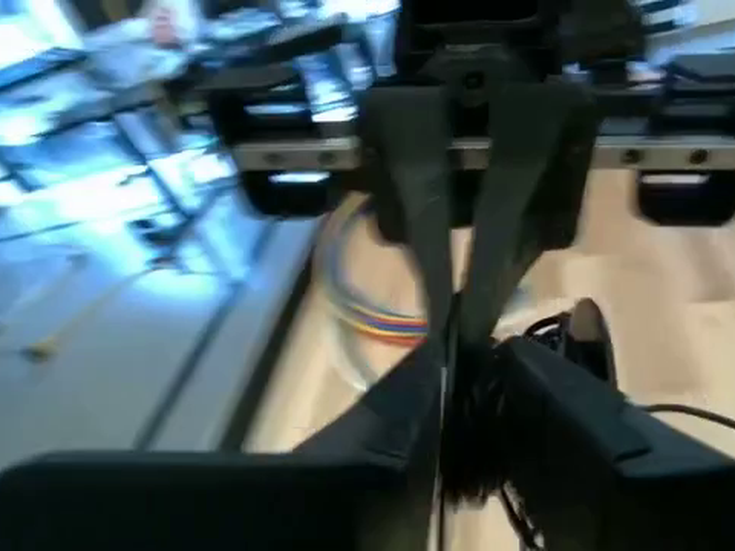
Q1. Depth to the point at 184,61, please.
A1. approx. 236 cm

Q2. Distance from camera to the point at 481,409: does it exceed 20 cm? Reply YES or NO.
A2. NO

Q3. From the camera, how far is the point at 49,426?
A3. approx. 200 cm

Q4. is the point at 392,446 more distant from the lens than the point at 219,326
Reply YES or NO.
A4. NO

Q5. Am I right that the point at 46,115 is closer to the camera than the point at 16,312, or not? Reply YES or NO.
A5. YES

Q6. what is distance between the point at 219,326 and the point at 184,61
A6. approx. 124 cm

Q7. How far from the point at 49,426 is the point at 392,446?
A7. approx. 235 cm

